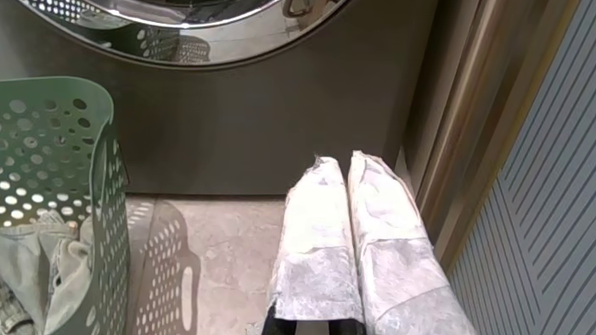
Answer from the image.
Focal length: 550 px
| est. distance the basket at pixel column 10, row 135 to the spot at pixel column 301, row 24 | 41 cm |
